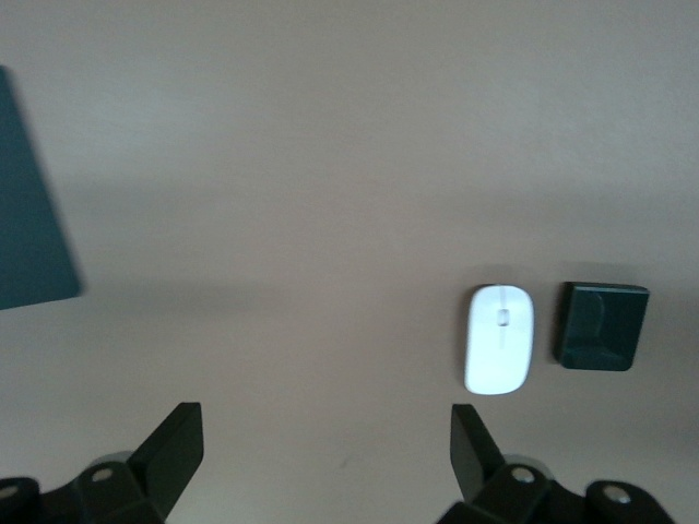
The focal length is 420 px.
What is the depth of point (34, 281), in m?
0.398
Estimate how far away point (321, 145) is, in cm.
36.7
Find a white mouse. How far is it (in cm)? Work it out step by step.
Pixel: (500, 317)
Edge pixels: (468, 337), (532, 343)
Size in pixels = √((532 - 468)² + (343 - 337)²) = 64 px
True size ≈ 5.8 cm
Distance from the camera = focal length · true size / size in pixels = 420 · 5.8 / 64 = 38.1 cm
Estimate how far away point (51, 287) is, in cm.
39.9
